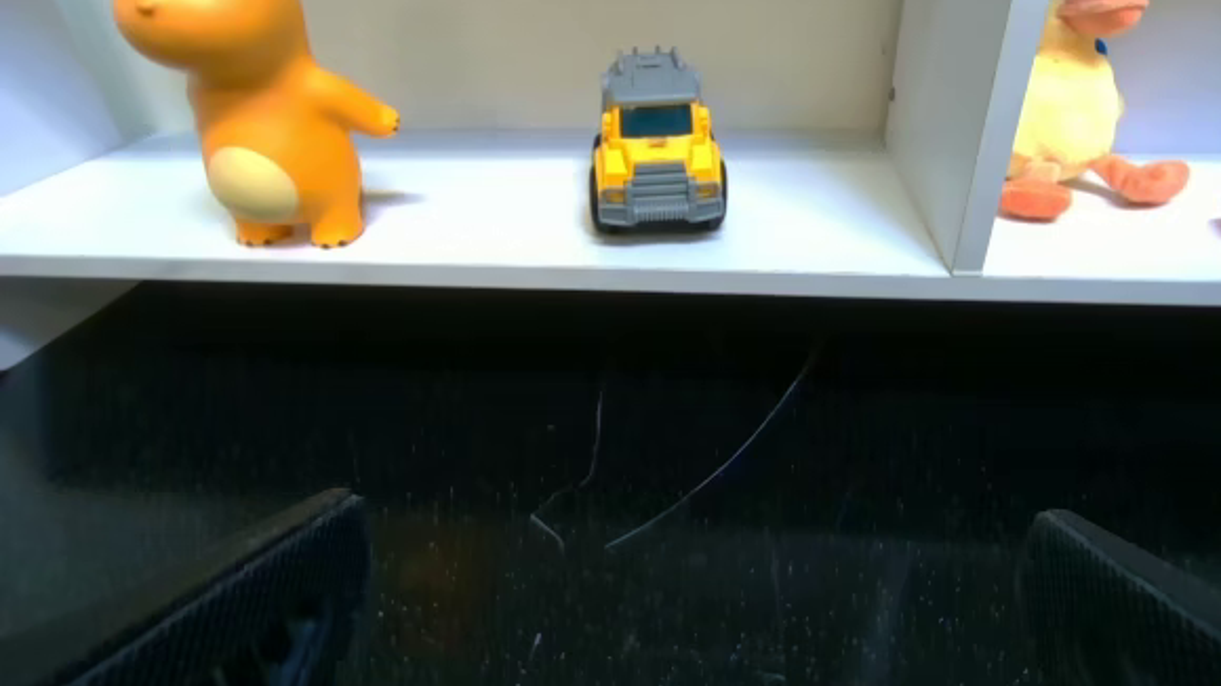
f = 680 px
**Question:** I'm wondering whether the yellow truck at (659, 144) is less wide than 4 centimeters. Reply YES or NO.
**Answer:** NO.

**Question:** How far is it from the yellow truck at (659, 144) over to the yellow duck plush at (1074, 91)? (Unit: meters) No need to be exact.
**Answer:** 0.20 meters.

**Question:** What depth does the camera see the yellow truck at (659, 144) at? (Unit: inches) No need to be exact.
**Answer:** 12 inches.

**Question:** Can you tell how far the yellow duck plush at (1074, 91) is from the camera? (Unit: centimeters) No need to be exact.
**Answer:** 32 centimeters.

